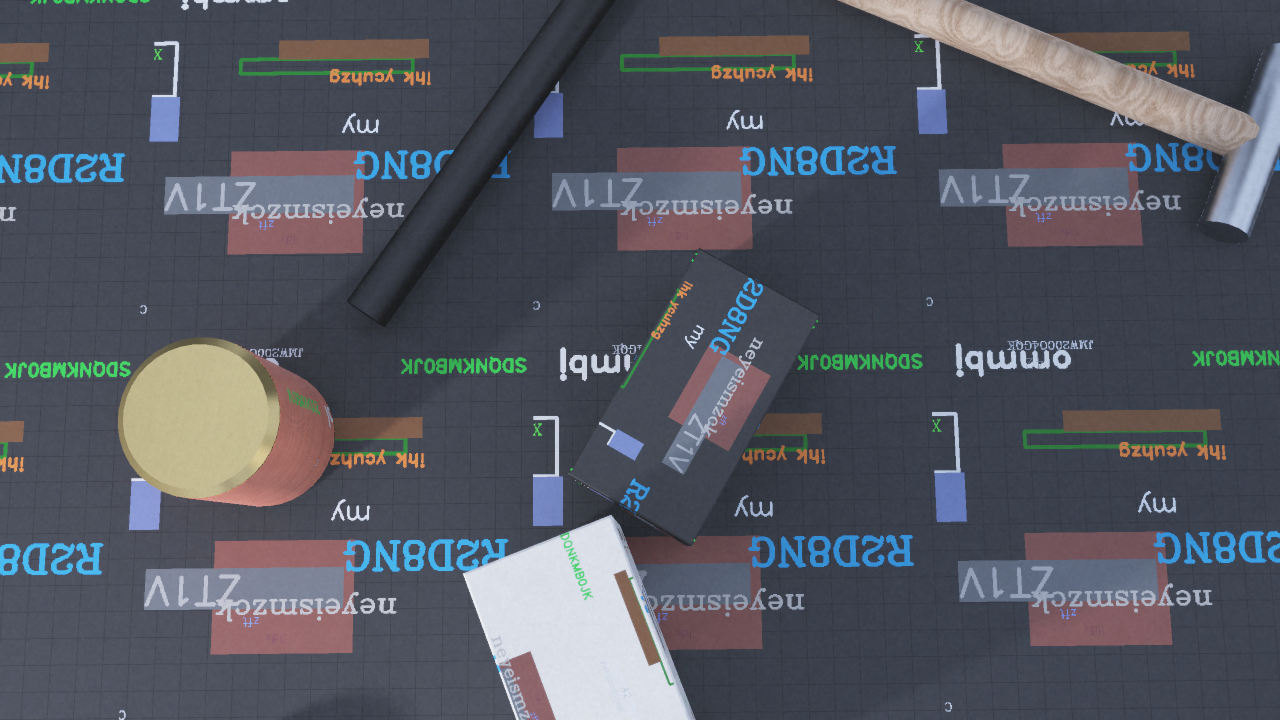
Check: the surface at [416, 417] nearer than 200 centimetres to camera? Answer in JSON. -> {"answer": true}
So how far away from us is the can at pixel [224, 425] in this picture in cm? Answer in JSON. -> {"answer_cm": 56.0}
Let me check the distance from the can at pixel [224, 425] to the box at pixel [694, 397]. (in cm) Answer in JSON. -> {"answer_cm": 21.8}
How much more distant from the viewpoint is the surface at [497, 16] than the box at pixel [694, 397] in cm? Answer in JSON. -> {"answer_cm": 10.9}
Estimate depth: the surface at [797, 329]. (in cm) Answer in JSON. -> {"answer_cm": 60.2}
